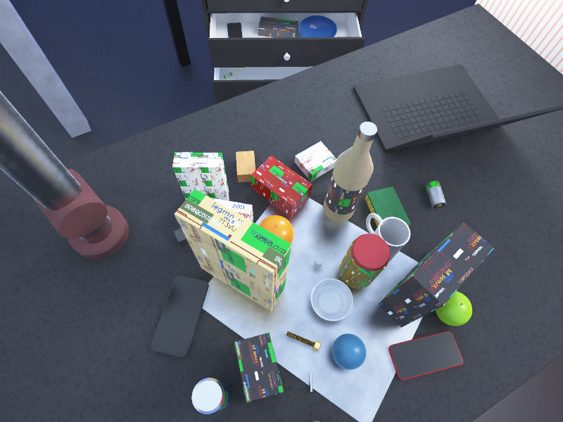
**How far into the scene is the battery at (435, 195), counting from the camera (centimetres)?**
90.3 centimeters

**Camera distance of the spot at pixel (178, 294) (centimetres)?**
79.6 centimeters

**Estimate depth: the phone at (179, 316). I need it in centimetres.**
77.5 centimeters

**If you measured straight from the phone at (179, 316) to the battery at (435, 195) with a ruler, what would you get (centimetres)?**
65.2 centimeters

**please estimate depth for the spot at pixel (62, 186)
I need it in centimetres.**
63.5 centimeters

